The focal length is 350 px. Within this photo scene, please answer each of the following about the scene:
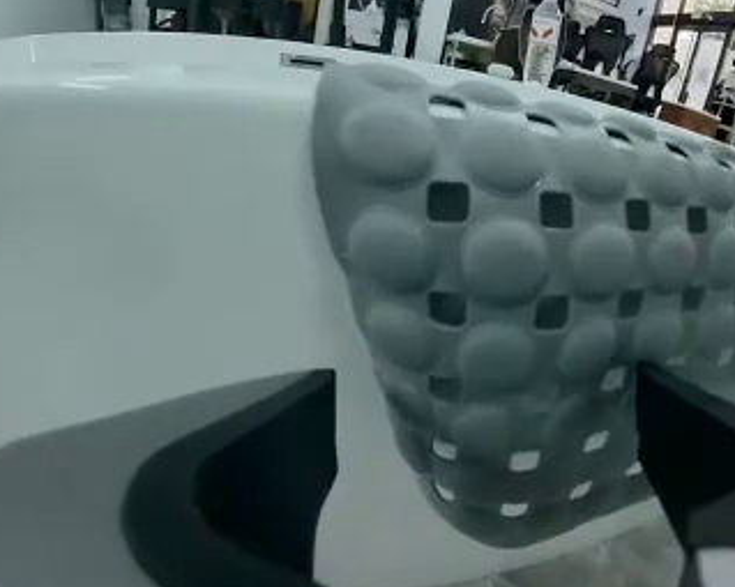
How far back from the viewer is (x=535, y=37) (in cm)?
54.8

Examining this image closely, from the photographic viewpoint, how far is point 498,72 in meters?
0.610

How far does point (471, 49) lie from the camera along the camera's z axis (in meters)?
2.129

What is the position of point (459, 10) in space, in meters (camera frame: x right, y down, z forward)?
(0.601, -2.283, 2.176)

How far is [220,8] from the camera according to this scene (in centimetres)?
186.8

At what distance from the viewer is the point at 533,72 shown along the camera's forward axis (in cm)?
60.0

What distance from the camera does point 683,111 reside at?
2.068m

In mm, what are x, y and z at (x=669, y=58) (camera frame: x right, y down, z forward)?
(3149, -2482, 2226)

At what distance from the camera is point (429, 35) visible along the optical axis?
85.10 inches

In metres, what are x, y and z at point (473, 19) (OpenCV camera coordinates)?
(0.731, -2.232, 2.201)

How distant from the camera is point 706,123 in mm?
2069

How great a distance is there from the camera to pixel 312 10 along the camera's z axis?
2246mm
